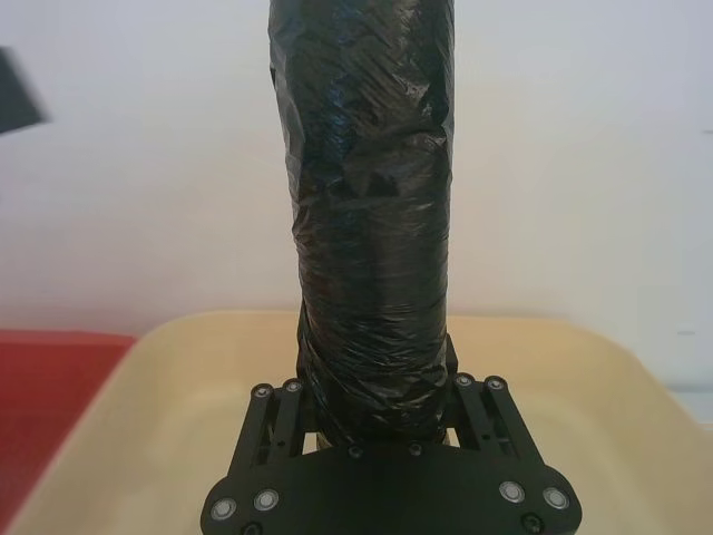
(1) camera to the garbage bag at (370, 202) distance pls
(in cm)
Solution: I'd estimate 9.9 cm.
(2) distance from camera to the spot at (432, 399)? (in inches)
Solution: Depth: 5.1 in.
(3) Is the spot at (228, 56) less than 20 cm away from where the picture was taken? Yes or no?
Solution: No
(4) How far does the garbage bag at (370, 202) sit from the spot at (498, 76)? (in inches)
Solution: That's roughly 7.7 in.
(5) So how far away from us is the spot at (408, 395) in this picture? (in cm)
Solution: The spot at (408, 395) sits about 12.4 cm away.
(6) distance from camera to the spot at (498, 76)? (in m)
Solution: I'd say 0.251 m.
